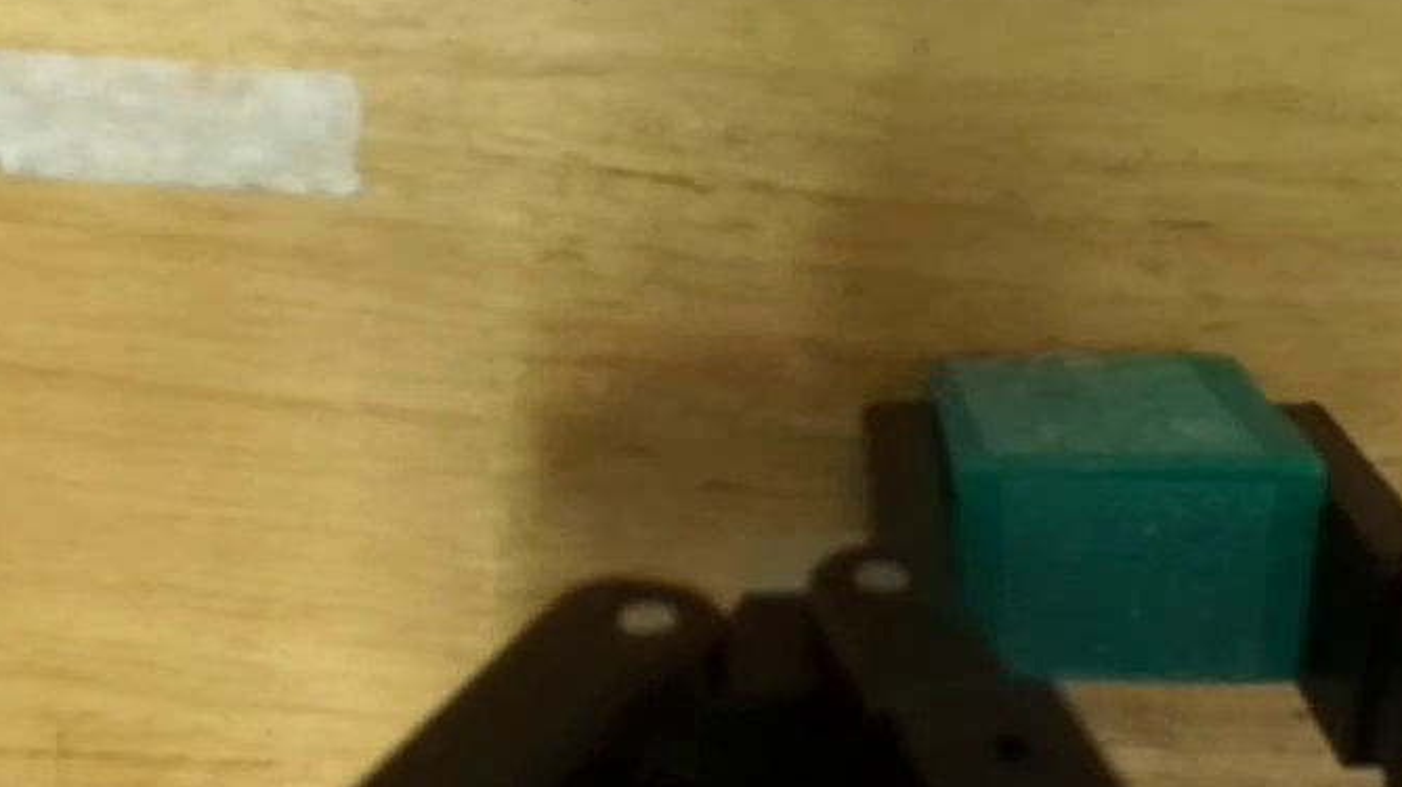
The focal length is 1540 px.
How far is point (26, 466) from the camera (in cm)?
17.5
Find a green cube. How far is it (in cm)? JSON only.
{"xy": [1134, 559], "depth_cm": 14.3}
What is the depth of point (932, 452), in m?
0.15
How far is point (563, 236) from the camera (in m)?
0.17
